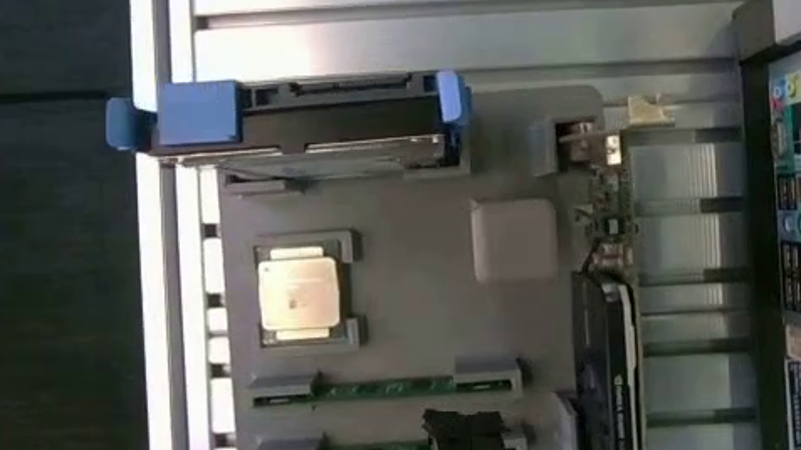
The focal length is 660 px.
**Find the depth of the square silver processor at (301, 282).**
0.355 metres

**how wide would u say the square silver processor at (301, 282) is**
0.044 metres

